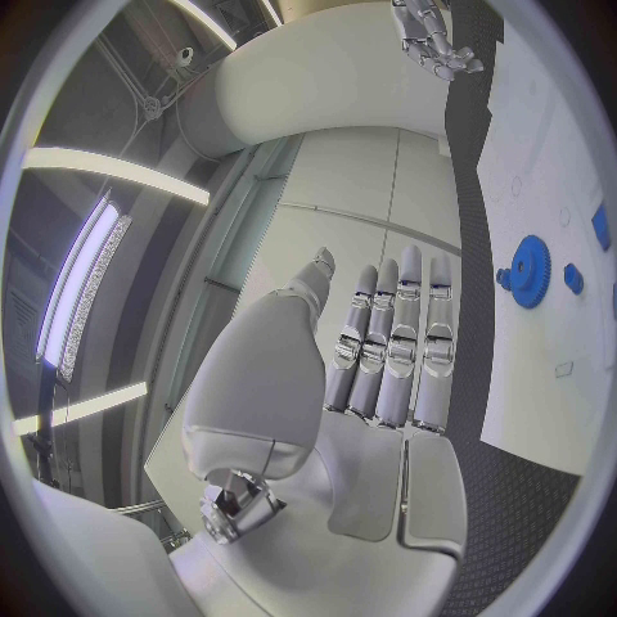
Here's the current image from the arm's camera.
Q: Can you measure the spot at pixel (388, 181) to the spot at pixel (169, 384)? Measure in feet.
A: 8.1 feet
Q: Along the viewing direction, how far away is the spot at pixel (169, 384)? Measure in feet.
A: 4.6 feet
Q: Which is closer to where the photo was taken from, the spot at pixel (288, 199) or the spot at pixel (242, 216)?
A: The spot at pixel (288, 199)
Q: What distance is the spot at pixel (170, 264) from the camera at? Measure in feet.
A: 4.3 feet
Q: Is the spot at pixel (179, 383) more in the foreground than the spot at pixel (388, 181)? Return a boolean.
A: False
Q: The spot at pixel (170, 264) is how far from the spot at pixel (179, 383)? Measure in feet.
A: 3.3 feet
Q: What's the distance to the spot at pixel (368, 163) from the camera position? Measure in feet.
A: 3.7 feet
